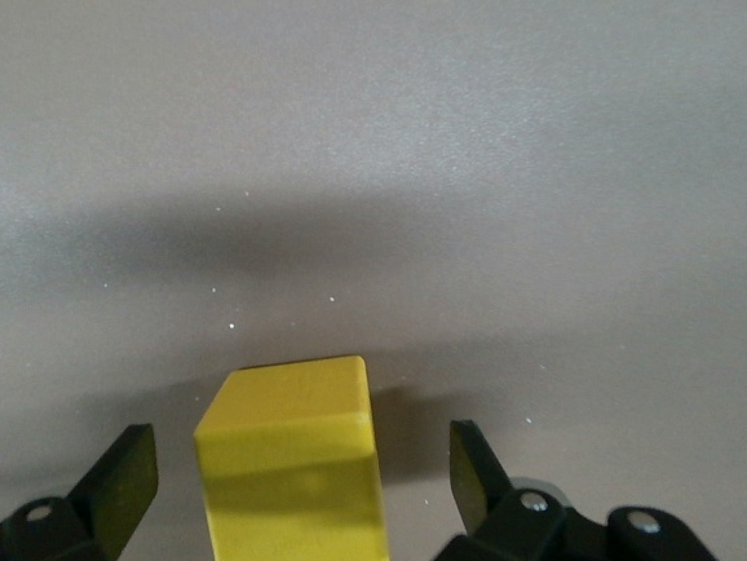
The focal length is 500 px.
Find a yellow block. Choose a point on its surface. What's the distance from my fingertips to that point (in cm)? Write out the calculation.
Where the fingertips would meet: at (303, 434), depth ≈ 16.4 cm
Yellow block: at (286, 450), depth ≈ 13.6 cm
Forward = object depth - fingertip depth = 13.6 - 16.4 = -2.8 cm
Right of the fingertips ≈ -0.3 cm
Down from the fingertips ≈ -0.6 cm
Total distance = √(forward² + right² + down²) = √((-2.8)² + (-0.3)² + (-0.6)²) = 2.9 cm
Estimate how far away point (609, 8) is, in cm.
16.2
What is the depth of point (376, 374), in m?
0.18
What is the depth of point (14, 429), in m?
0.18
